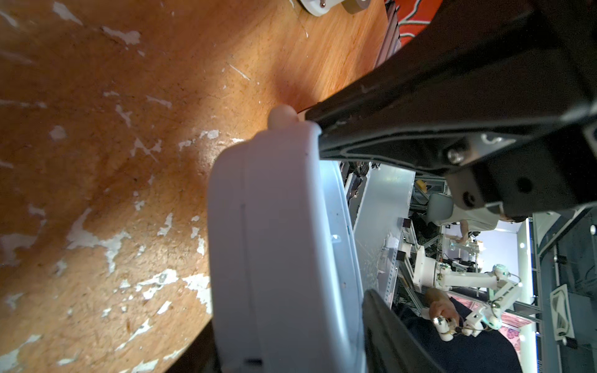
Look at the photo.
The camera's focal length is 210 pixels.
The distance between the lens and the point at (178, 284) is 142 millimetres.
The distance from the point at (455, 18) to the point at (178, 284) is 192 millimetres.
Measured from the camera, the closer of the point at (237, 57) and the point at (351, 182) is the point at (237, 57).
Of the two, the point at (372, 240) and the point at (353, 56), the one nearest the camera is the point at (353, 56).
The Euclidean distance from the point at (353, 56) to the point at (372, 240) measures 346 millimetres.
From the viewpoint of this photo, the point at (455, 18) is 70 millimetres away.
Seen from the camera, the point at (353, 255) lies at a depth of 145 millimetres.
